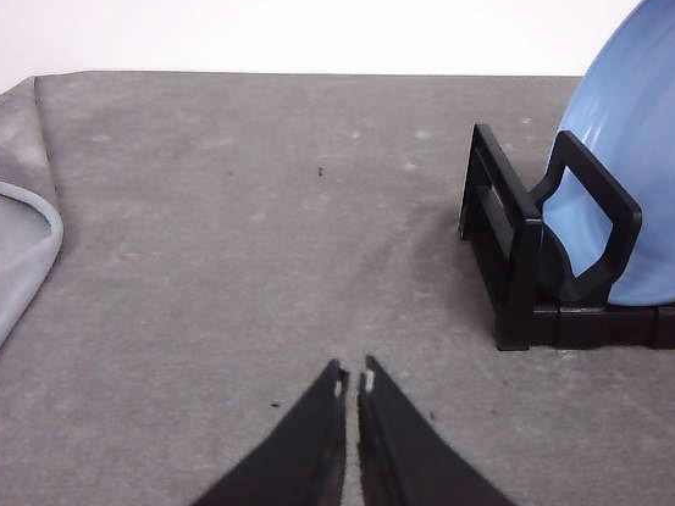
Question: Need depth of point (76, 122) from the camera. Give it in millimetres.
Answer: 562

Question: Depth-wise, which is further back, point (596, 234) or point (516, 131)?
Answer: point (516, 131)

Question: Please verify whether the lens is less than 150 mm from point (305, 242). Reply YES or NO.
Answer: NO

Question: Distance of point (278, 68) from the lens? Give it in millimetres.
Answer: 697

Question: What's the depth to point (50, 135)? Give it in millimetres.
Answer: 531

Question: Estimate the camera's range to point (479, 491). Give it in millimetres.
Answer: 75

